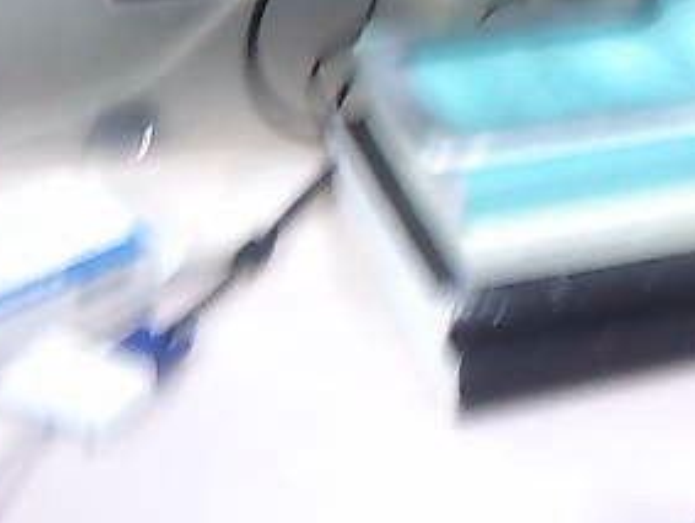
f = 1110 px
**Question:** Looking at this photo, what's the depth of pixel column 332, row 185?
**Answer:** I'd estimate 679mm.

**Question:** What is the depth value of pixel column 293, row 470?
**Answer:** I'd say 489mm.

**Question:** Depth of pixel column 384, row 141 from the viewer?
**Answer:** It's about 610mm away.

